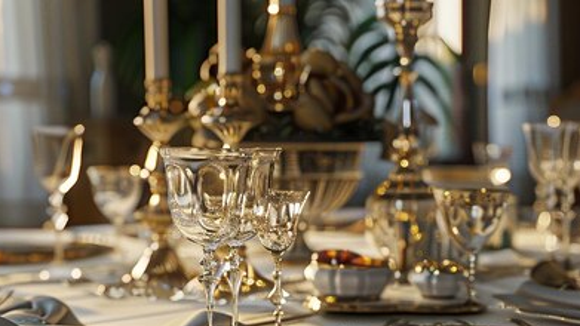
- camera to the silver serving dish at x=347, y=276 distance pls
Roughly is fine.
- 6 ft
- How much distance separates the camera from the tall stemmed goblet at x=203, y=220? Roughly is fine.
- 5 ft
